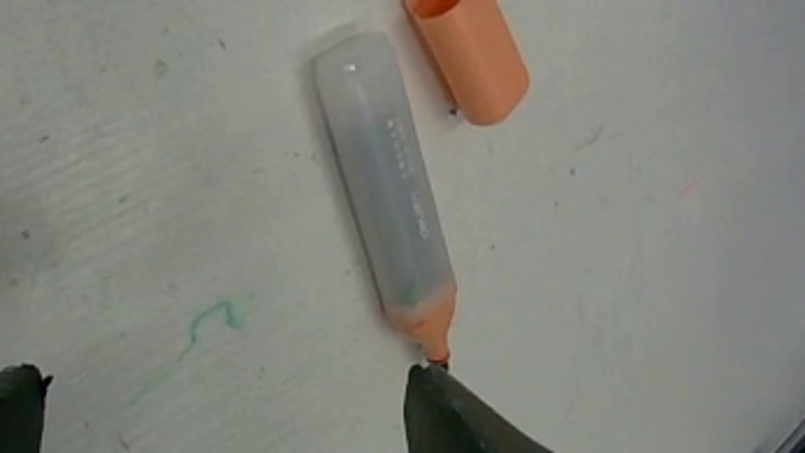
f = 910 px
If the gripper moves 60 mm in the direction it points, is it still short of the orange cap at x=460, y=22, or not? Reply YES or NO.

YES

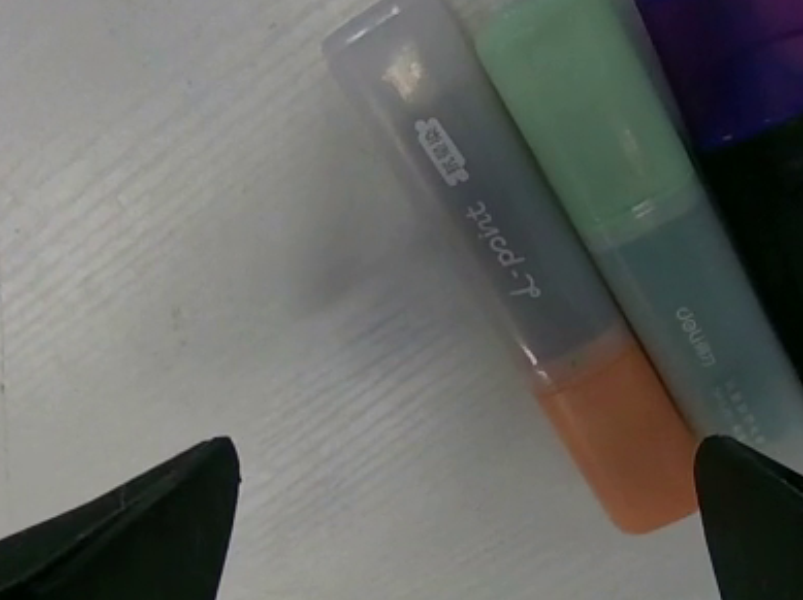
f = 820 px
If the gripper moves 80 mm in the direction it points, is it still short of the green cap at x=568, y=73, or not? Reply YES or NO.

NO

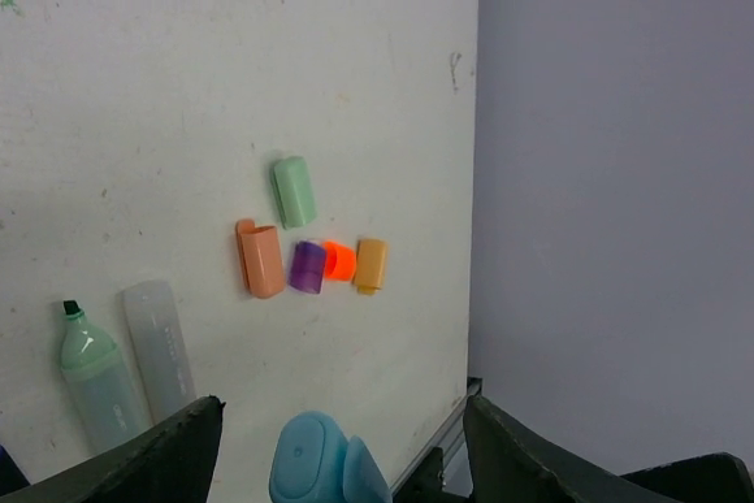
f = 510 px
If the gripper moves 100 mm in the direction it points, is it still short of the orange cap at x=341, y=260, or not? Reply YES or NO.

YES

